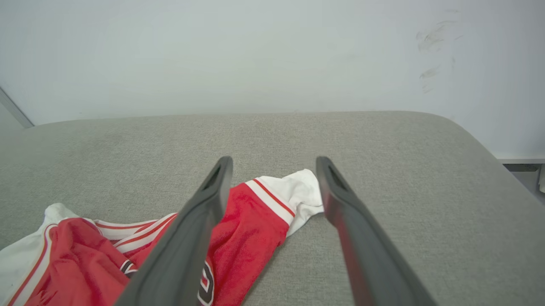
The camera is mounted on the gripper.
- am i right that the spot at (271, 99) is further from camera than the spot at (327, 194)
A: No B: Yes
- B: Yes
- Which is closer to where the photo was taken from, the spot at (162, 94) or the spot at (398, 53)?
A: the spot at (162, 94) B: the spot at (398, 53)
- B: the spot at (398, 53)
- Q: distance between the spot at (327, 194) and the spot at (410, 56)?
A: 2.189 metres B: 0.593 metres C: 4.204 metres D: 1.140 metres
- B: 0.593 metres
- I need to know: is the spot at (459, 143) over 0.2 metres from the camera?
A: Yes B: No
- A: Yes
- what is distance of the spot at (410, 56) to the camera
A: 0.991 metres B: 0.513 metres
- B: 0.513 metres
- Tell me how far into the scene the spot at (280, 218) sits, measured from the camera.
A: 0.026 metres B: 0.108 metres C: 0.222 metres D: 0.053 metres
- C: 0.222 metres
